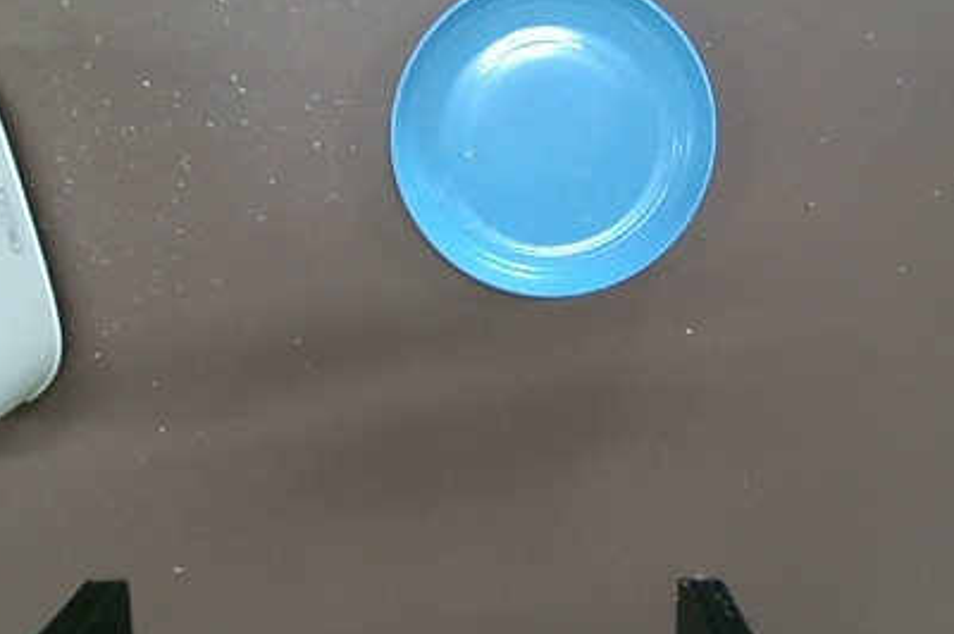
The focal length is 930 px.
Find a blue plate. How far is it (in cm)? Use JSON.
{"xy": [556, 115], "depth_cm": 57.4}
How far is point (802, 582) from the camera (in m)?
0.64
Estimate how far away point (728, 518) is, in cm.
63.2
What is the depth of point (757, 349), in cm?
61.2
